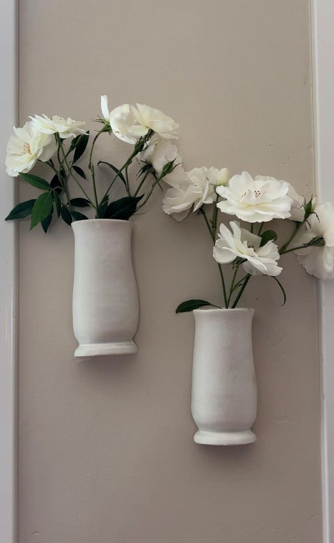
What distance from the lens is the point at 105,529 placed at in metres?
0.72

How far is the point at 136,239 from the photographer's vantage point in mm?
760

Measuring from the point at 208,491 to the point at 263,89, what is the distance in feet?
1.96

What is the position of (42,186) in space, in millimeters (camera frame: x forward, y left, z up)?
(715, 170, 117)

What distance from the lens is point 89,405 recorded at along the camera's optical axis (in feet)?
2.40

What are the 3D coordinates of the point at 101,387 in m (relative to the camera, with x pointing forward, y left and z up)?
(0.74, 0.09, -0.16)

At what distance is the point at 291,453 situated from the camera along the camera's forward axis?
75cm

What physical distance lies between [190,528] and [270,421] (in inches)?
7.3

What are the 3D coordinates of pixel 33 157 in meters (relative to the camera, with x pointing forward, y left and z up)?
(0.70, 0.18, 0.15)

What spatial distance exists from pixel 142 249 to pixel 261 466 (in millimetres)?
353

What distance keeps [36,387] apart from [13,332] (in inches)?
3.3

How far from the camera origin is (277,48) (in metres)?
0.80

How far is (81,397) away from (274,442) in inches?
11.2

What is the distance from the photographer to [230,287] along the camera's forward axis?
74 centimetres

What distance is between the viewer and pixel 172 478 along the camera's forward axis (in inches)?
28.8

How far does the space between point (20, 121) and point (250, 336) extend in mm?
455

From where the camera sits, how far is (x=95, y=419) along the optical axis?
731mm

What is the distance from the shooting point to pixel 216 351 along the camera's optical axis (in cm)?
70
